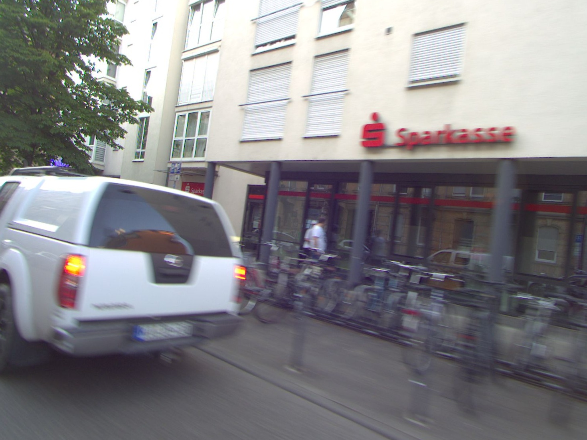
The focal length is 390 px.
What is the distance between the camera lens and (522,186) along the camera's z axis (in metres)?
9.10

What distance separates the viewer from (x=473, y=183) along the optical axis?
973cm

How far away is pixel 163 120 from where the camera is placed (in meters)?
21.3

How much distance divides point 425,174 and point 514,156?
2949mm

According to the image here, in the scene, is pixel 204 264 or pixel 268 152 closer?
pixel 204 264

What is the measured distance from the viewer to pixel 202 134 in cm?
1932

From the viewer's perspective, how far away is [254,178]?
56.9 feet

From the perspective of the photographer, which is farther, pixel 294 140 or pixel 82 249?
pixel 294 140

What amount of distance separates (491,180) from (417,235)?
2.28 metres

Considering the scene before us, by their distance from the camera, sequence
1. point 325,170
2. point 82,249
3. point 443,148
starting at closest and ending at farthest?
point 82,249 < point 443,148 < point 325,170

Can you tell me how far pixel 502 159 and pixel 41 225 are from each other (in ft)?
25.6

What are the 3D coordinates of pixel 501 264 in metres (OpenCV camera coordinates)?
(4.09, 0.84, 7.68)

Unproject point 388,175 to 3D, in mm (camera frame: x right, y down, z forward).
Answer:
(2734, -1222, 11247)

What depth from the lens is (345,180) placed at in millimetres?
12146

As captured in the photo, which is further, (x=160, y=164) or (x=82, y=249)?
(x=160, y=164)

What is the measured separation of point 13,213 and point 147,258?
1750mm

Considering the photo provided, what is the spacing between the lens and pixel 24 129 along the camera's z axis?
14868 mm

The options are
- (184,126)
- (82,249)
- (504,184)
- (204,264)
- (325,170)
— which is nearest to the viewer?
(82,249)

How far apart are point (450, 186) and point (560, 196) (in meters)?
2.40

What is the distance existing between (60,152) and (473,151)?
14710mm

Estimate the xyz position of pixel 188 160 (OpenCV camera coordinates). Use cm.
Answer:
(-516, -280, 1941)

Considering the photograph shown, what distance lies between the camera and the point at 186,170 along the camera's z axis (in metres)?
20.3

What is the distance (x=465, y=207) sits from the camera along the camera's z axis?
32.6 ft
